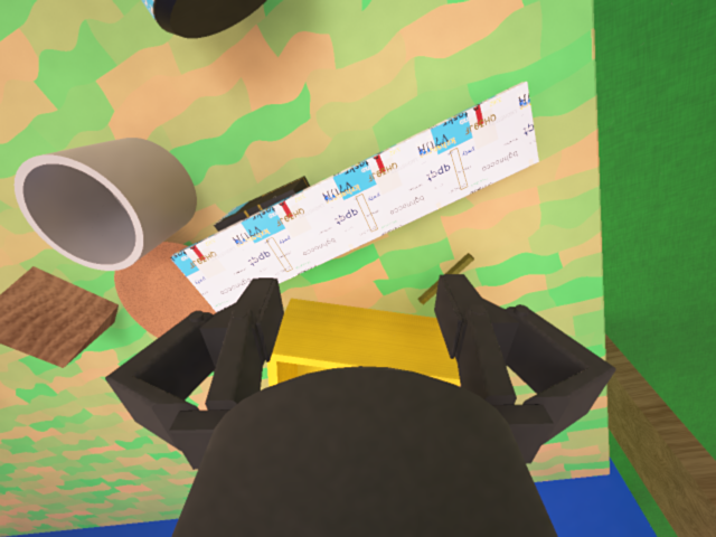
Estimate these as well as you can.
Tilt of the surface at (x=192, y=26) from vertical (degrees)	0 degrees
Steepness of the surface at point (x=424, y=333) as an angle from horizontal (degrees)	90 degrees
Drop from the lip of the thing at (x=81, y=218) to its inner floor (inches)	2.4 inches
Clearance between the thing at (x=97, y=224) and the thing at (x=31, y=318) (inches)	4.3 inches
